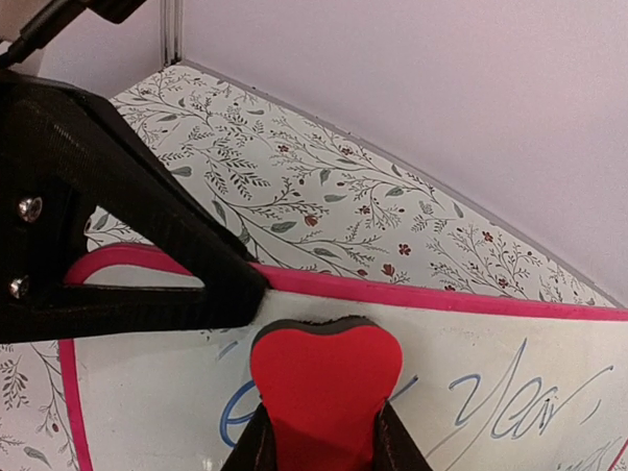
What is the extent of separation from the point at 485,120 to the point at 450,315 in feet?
1.350

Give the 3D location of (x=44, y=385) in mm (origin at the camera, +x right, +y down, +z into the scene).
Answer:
(-245, 136, 238)

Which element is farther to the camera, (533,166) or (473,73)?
(533,166)

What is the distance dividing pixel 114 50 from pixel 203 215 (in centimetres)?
59.5

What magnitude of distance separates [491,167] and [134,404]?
0.510 m

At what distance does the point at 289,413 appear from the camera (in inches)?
3.10

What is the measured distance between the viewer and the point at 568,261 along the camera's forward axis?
1.583 ft

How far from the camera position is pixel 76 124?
0.063 metres

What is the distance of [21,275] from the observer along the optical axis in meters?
0.066

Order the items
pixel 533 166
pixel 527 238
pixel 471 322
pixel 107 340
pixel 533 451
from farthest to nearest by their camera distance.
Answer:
pixel 527 238
pixel 533 166
pixel 533 451
pixel 471 322
pixel 107 340

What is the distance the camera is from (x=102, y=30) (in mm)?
442

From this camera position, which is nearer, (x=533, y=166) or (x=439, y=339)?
(x=439, y=339)

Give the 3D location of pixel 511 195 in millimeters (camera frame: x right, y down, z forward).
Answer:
(296, -60, 474)

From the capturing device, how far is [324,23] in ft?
1.462

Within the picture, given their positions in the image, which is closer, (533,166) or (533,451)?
(533,451)

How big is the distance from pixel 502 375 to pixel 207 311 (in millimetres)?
115

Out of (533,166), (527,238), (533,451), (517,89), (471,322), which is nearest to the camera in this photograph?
(471,322)

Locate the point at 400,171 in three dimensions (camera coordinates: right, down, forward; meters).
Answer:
(0.126, -0.094, 0.504)

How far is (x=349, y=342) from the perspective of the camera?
82 millimetres

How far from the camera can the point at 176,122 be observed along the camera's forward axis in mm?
473

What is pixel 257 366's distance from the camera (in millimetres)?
80

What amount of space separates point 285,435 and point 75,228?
81 mm

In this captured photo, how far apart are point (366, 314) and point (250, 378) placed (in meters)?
0.040
